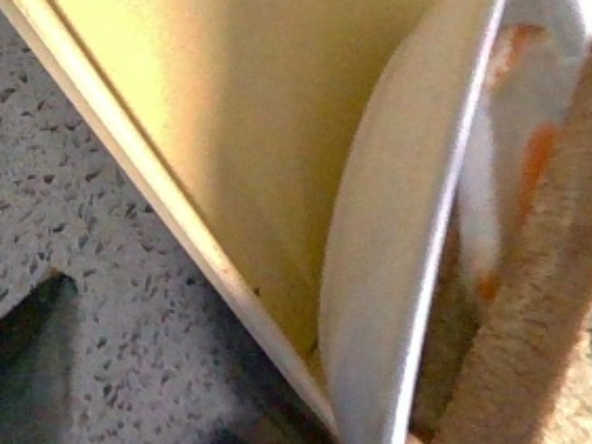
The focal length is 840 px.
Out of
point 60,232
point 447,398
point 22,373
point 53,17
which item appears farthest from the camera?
point 447,398

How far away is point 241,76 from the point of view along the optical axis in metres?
0.166

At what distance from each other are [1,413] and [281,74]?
0.112m

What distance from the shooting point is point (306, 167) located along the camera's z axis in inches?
7.59

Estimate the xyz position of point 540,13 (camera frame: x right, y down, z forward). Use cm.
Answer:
(5.4, -4.6, 18.3)

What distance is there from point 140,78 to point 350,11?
0.243 feet

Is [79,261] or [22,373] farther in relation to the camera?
[79,261]

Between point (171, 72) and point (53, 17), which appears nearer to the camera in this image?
point (53, 17)

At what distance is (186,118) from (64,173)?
2.8cm

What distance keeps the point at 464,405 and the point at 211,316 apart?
5.4cm

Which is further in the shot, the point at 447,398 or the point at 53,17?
the point at 447,398

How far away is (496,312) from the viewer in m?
0.166

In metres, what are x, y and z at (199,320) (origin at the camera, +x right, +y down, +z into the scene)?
(-0.020, 0.020, 0.175)

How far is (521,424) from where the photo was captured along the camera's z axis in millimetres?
160

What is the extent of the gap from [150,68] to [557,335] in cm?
8.9

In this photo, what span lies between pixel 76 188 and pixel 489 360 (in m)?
0.084

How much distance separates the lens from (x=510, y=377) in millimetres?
163

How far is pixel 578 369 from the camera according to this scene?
16.4cm

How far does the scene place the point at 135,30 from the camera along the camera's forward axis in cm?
13.7

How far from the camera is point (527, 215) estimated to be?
6.62 inches

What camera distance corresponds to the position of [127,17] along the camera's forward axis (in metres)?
0.135

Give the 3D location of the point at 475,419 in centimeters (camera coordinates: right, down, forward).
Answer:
(3.3, 3.7, 16.4)

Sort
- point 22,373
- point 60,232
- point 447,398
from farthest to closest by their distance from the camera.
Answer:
1. point 447,398
2. point 60,232
3. point 22,373
